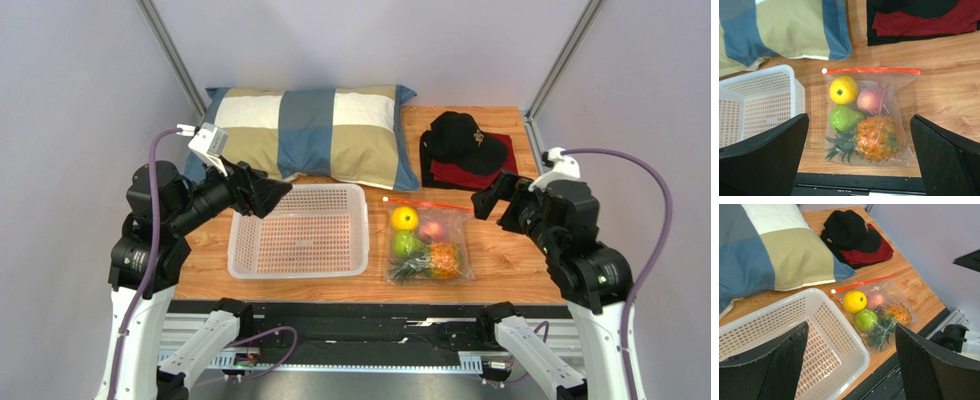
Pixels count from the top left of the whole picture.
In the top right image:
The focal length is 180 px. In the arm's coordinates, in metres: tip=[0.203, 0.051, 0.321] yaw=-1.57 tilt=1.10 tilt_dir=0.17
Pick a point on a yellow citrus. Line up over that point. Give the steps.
Yellow citrus: at (843, 89)
Spot straight below the gripper: (897, 126)
Offset right in the image ~ -0.122 m
Offset up in the image ~ 0.091 m
Image right, in the arm's axes = (cos(yaw), sin(yaw)) = (cos(-1.57), sin(-1.57)) = (0.001, -1.000)
Image up, in the arm's axes = (-sin(yaw), cos(yaw)) = (1.000, 0.001)
Move = offset right * image right + offset up * image up = -0.122 * (0.001, -1.000) + 0.091 * (1.000, 0.001) = (0.091, 0.122) m
Target = tip + move = (0.203, 0.051) + (0.091, 0.122) = (0.294, 0.173) m
Distance to move = sqrt(0.091**2 + 0.122**2) = 0.152 m
Lined up already (within 0.02 m)? 0.152 >= 0.02, so no
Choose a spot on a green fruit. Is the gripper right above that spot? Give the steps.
Green fruit: at (844, 118)
Spot straight below the gripper: (897, 126)
Offset right in the image ~ -0.121 m
Offset up in the image ~ 0.020 m
Image right, in the arm's axes = (cos(yaw), sin(yaw)) = (cos(-1.57), sin(-1.57)) = (0.001, -1.000)
Image up, in the arm's axes = (-sin(yaw), cos(yaw)) = (1.000, 0.001)
Move = offset right * image right + offset up * image up = -0.121 * (0.001, -1.000) + 0.020 * (1.000, 0.001) = (0.020, 0.121) m
Target = tip + move = (0.203, 0.051) + (0.020, 0.121) = (0.223, 0.172) m
Distance to move = sqrt(0.020**2 + 0.121**2) = 0.123 m
Lined up (within 0.02 m)? 0.123 >= 0.02, so no
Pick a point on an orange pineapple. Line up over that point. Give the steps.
Orange pineapple: at (876, 139)
Spot straight below the gripper: (897, 126)
Offset right in the image ~ -0.038 m
Offset up in the image ~ -0.026 m
Image right, in the arm's axes = (cos(yaw), sin(yaw)) = (cos(-1.57), sin(-1.57)) = (0.001, -1.000)
Image up, in the arm's axes = (-sin(yaw), cos(yaw)) = (1.000, 0.001)
Move = offset right * image right + offset up * image up = -0.038 * (0.001, -1.000) + (-0.026) * (1.000, 0.001) = (-0.026, 0.038) m
Target = tip + move = (0.203, 0.051) + (-0.026, 0.038) = (0.177, 0.089) m
Distance to move = sqrt((-0.026)**2 + 0.038**2) = 0.046 m
Lined up already (within 0.02 m)? 0.046 >= 0.02, so no
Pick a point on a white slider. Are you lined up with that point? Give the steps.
White slider: at (824, 71)
Spot straight below the gripper: (897, 126)
Offset right in the image ~ -0.197 m
Offset up in the image ~ 0.159 m
Image right, in the arm's axes = (cos(yaw), sin(yaw)) = (cos(-1.57), sin(-1.57)) = (0.001, -1.000)
Image up, in the arm's axes = (-sin(yaw), cos(yaw)) = (1.000, 0.001)
Move = offset right * image right + offset up * image up = -0.197 * (0.001, -1.000) + 0.159 * (1.000, 0.001) = (0.159, 0.197) m
Target = tip + move = (0.203, 0.051) + (0.159, 0.197) = (0.362, 0.248) m
Distance to move = sqrt(0.159**2 + 0.197**2) = 0.253 m
Lined up (within 0.02 m)? 0.253 >= 0.02, so no
